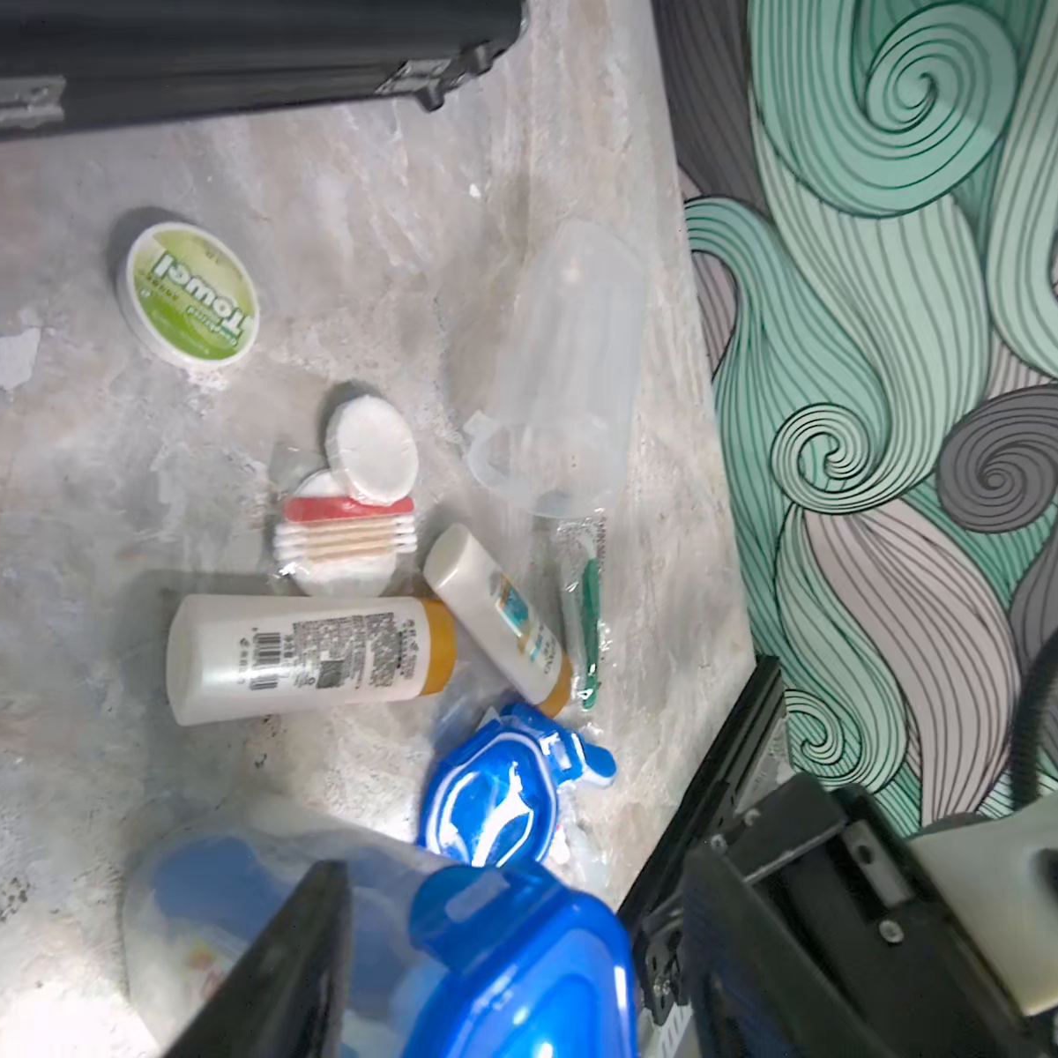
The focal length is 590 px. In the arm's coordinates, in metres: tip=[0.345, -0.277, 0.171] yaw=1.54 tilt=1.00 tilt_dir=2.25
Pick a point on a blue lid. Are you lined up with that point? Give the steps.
Blue lid: at (487, 808)
Spot straight below the gripper: (149, 739)
Gap right in the image ≈ 0.162 m
Gap up in the image ≈ -0.057 m
Image right, in the arm's axes = (cos(yaw), sin(yaw)) = (cos(1.54), sin(1.54)) = (0.031, 1.000)
Image up, in the arm's axes = (-sin(yaw), cos(yaw)) = (-1.000, 0.031)
Move = gap right × image right + gap up × image up = 0.162 × (0.031, 1.000) + (-0.057) × (-1.000, 0.031) = (0.062, 0.160) m
New position = tip + move = (0.345, -0.277) + (0.062, 0.160) = (0.407, -0.117) m
Length of the move = √(0.062² + 0.160²) = 0.172 m
Lined up (within 0.02 m)? 0.172 ≥ 0.02, so no
